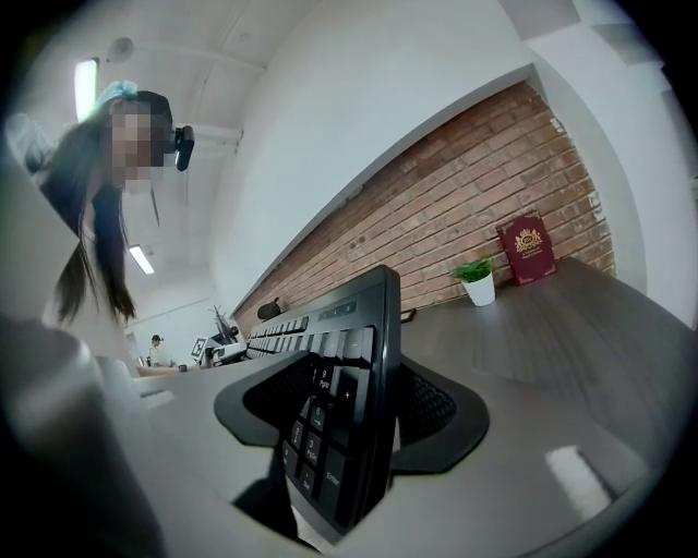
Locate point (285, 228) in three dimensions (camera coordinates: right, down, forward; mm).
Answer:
(-379, -269, 912)

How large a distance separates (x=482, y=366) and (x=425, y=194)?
1.932ft

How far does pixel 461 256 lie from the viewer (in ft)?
1.772

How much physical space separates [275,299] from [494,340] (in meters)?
1.478

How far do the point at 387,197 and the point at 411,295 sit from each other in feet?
1.420

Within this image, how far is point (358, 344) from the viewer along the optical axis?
81 millimetres

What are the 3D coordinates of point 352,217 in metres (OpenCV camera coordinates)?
(0.015, -0.273, 0.767)

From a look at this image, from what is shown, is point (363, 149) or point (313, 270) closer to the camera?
point (363, 149)

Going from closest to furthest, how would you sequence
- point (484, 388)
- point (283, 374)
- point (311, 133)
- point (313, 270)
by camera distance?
point (283, 374), point (484, 388), point (311, 133), point (313, 270)

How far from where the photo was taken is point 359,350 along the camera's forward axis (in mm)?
79

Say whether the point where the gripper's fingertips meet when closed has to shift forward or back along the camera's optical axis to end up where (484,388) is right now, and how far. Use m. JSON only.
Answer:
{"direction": "forward", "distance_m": 0.143}

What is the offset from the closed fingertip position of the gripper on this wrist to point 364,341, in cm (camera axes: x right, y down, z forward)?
(1.5, -1.9, -2.8)

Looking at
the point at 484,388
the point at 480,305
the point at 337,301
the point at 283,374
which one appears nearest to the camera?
the point at 283,374

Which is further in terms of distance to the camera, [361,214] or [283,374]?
[361,214]

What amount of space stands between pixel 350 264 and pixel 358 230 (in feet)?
0.575

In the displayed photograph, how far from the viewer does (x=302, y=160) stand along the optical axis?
2.379 feet

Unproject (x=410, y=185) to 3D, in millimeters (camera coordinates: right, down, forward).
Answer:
(241, -349, 584)

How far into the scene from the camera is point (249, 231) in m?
1.240

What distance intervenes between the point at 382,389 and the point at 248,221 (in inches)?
60.56

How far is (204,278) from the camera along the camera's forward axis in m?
2.620

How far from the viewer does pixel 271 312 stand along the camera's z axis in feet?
4.304

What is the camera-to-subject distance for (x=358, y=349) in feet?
0.262

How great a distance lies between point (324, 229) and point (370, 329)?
862 millimetres

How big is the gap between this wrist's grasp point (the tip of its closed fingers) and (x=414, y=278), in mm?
623

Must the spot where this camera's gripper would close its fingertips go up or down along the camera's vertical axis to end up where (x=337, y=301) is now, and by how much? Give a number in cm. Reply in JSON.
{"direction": "up", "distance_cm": 3.5}

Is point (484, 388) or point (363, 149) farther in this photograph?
point (363, 149)

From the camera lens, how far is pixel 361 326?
8.6cm
